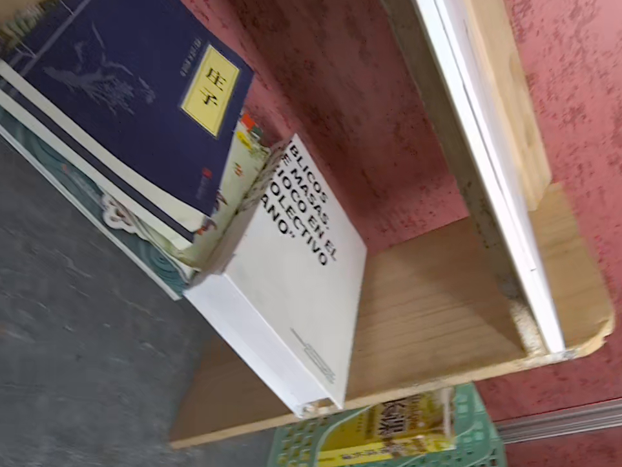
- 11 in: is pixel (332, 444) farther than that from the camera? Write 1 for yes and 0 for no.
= 1
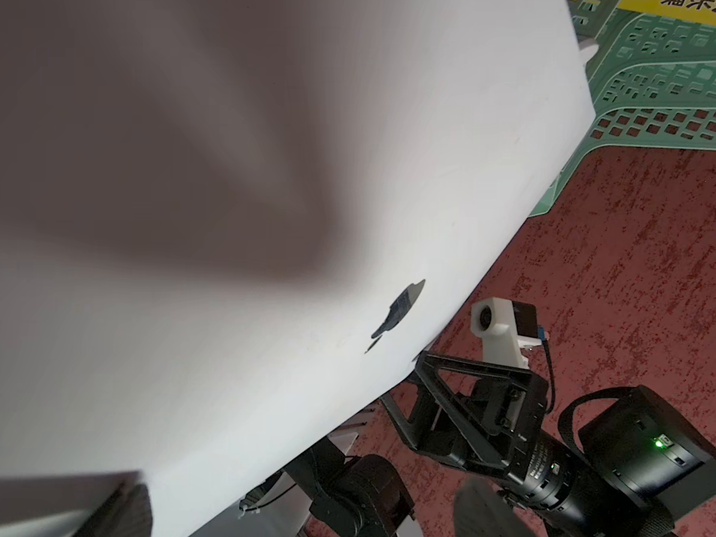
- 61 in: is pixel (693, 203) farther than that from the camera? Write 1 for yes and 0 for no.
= 0
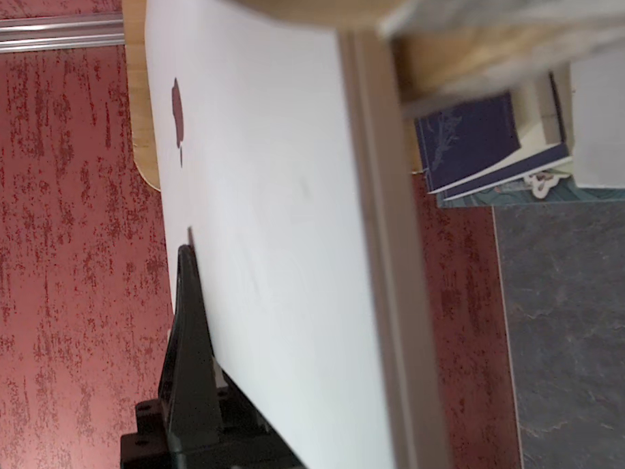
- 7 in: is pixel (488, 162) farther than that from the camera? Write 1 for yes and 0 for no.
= 1
